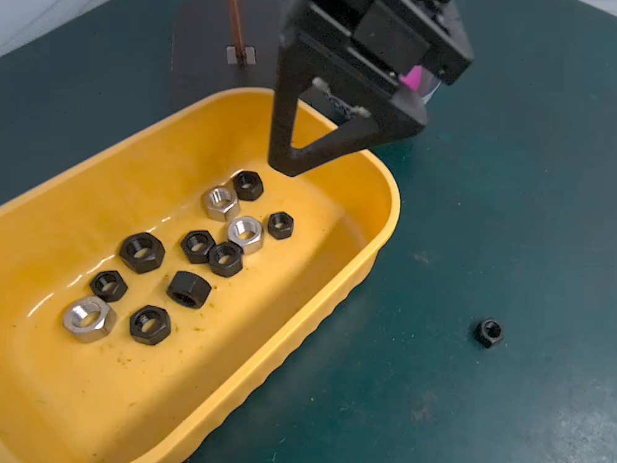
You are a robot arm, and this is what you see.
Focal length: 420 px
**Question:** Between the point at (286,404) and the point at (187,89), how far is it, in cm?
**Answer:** 26.9 cm

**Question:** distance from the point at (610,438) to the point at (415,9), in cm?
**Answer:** 27.2 cm

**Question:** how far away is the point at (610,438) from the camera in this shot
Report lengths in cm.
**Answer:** 23.3 cm

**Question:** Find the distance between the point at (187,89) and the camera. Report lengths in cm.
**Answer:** 40.1 cm

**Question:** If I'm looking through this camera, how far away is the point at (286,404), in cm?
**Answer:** 26.1 cm

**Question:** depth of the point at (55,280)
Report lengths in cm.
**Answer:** 30.7 cm

